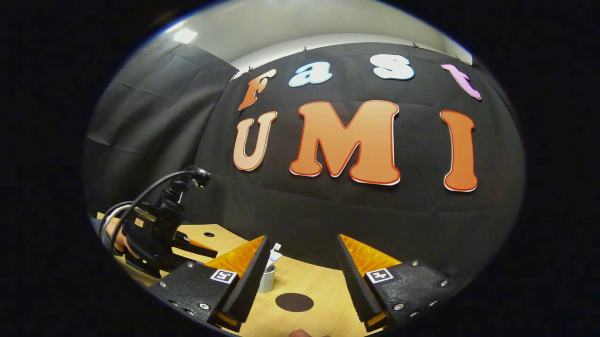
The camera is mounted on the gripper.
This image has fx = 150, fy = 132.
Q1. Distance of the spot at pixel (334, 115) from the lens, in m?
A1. I'd say 0.463m.

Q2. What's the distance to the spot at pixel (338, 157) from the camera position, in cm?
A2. Approximately 43.8cm.

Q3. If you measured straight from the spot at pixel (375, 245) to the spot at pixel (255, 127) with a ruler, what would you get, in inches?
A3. roughly 28.4in

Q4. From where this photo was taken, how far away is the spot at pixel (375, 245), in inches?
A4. It's roughly 13.8in from the lens.

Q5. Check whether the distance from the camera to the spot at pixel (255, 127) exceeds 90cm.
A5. No

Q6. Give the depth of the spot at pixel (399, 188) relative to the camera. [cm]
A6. The camera is 34.4cm from the spot at pixel (399, 188).

